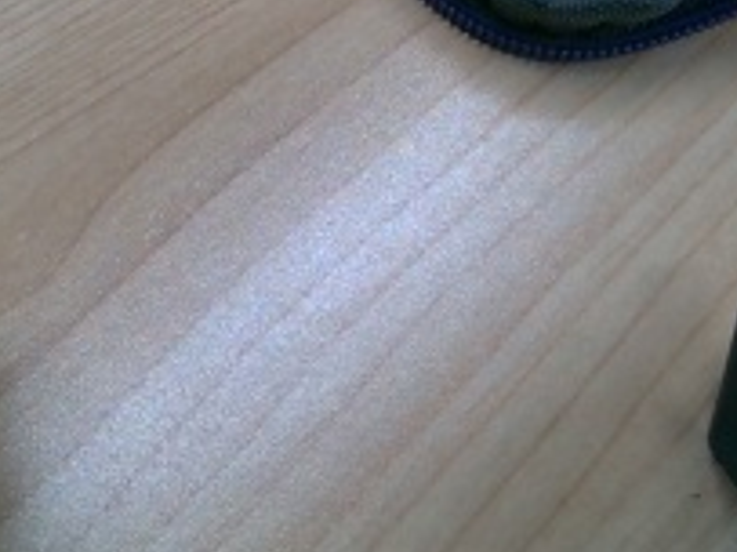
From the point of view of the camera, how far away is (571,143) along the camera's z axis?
0.120m

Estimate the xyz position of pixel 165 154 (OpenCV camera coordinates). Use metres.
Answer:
(-0.029, -0.017, 0.112)

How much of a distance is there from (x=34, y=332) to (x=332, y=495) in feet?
0.143

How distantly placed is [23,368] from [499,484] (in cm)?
6.1

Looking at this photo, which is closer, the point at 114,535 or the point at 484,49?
the point at 114,535

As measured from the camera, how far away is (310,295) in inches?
4.13

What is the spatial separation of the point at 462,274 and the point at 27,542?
6.5cm

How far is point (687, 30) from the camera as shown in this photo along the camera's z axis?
0.122m

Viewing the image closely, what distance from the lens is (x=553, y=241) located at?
0.112m

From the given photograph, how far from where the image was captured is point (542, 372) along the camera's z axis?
104 mm

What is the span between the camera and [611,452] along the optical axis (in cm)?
10.0

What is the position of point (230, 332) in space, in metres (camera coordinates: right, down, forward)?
(-0.018, 0.007, 0.101)

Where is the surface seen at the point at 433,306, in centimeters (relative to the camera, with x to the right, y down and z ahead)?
(0.8, 0.4, 10.6)

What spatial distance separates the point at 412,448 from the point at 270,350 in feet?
0.071

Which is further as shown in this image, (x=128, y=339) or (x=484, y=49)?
(x=484, y=49)

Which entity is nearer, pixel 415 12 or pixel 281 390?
pixel 281 390

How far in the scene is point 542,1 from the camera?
11.6 cm

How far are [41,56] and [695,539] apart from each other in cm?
11.2

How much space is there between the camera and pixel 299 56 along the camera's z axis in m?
0.122

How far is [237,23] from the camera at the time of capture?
123mm
